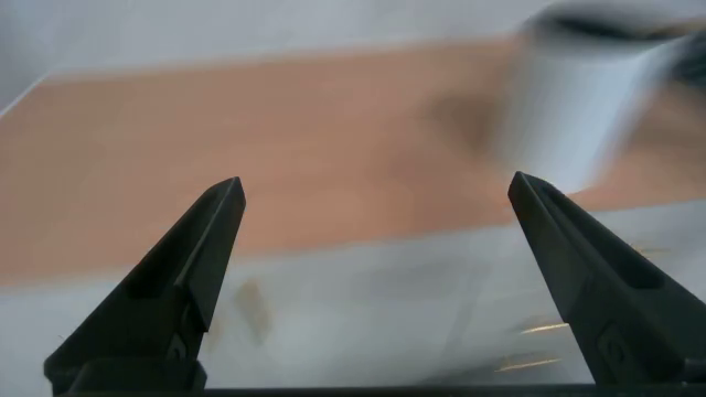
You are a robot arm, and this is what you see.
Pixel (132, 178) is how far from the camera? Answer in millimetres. The depth is 545mm.
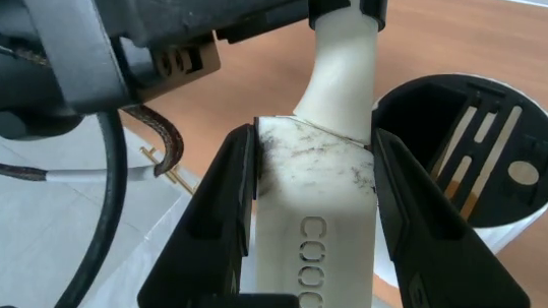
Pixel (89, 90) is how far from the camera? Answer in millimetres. The depth is 90mm.
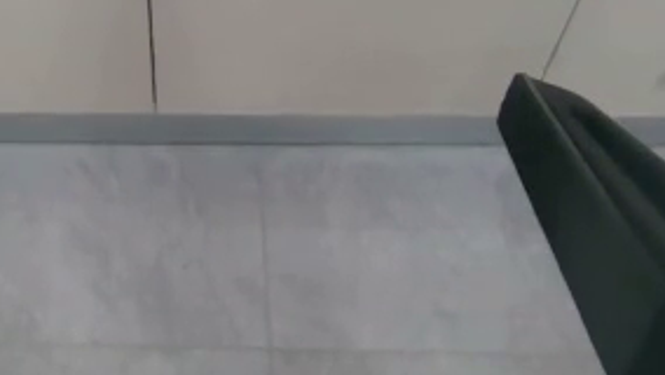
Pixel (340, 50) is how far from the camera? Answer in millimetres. The depth is 815mm.
